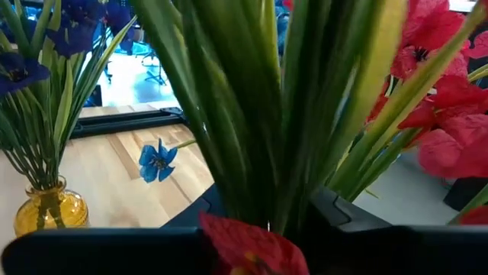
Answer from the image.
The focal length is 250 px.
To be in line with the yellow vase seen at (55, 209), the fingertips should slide 20.5 cm to the left.
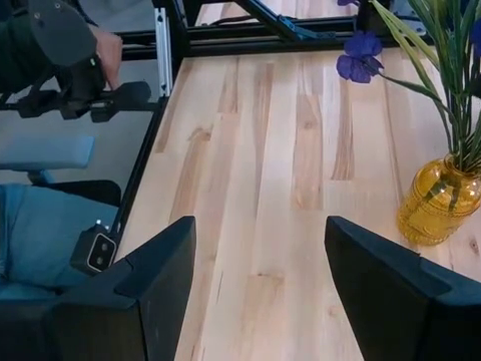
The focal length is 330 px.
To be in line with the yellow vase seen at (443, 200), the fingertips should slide 19.2 cm to the right.
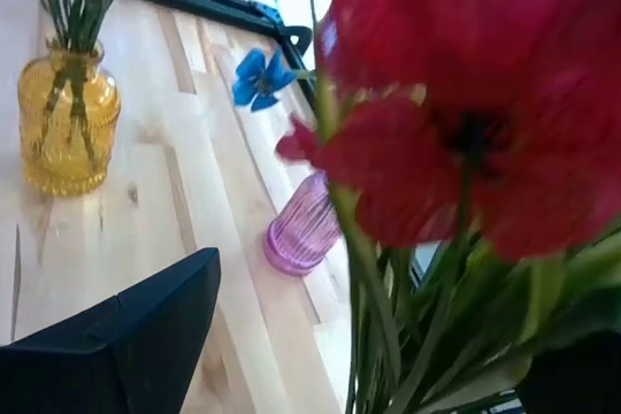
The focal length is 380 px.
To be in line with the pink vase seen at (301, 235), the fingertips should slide 2.4 cm to the left.
